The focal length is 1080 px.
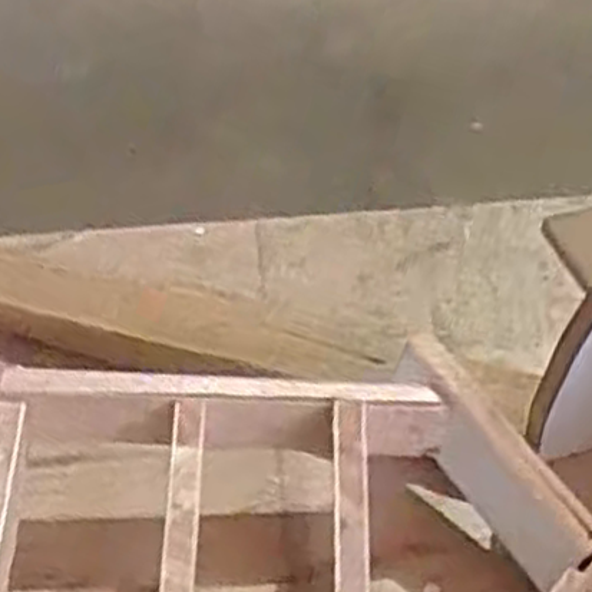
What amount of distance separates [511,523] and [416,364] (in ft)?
0.36

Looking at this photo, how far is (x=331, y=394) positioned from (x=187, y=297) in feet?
0.78

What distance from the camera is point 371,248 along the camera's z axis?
2.879 ft

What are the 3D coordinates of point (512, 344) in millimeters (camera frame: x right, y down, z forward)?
(164, 38, 835)

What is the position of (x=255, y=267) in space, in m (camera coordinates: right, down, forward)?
(-0.032, -0.022, 0.858)

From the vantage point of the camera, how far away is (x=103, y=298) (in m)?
0.76

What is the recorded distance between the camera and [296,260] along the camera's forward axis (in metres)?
0.87

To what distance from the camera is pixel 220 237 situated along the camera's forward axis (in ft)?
2.90

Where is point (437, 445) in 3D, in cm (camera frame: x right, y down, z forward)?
(8.4, 8.8, 64.1)

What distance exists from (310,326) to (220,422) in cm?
15.9

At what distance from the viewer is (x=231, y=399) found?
2.074 feet

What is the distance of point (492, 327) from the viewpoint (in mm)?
851

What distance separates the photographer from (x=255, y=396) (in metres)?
0.63

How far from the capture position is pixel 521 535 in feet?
2.05

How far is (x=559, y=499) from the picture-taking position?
1.936 ft
